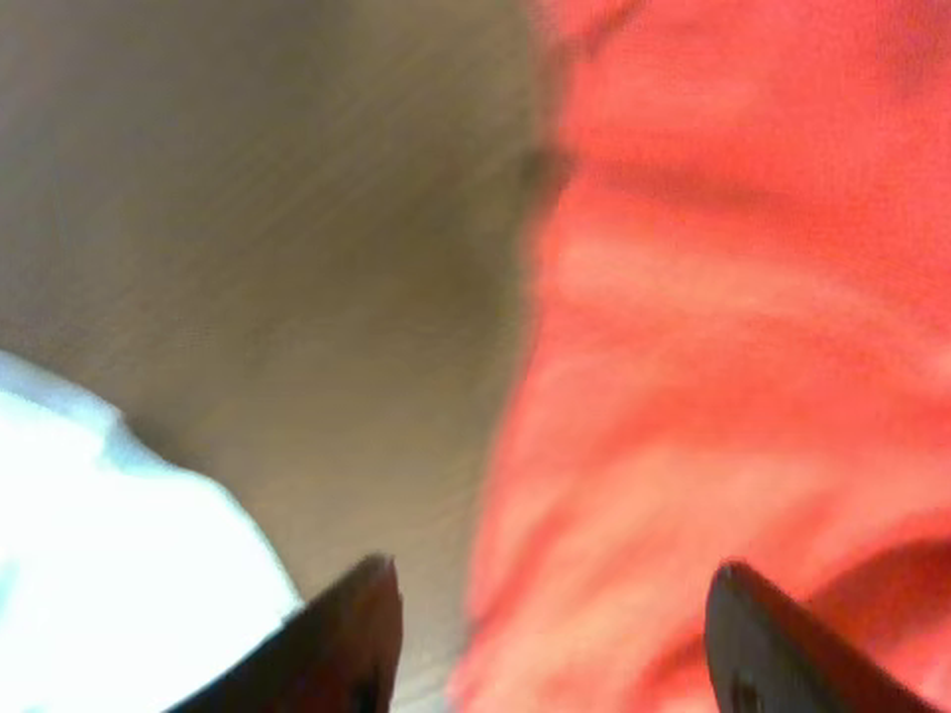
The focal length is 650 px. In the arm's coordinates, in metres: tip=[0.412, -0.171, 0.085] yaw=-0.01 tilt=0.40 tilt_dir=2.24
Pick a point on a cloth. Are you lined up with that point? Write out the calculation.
Cloth: at (856, 395)
Spot straight below the gripper: (637, 440)
Gap right in the image: about 0.056 m
Gap up in the image: about 0.017 m
Image right, in the arm's axes = (cos(yaw), sin(yaw)) = (cos(-0.01), sin(-0.01)) = (1.000, -0.010)
Image up, in the arm's axes = (-sin(yaw), cos(yaw)) = (0.010, 1.000)
Move = gap right * image right + gap up * image up = 0.056 * (1.000, -0.010) + 0.017 * (0.010, 1.000) = (0.056, 0.016) m
Target = tip + move = (0.412, -0.171) + (0.056, 0.016) = (0.468, -0.155) m
Length of the move = sqrt(0.056^2 + 0.016^2) = 0.058 m
Lined up (within 0.02 m)? 0.058 >= 0.02, so no
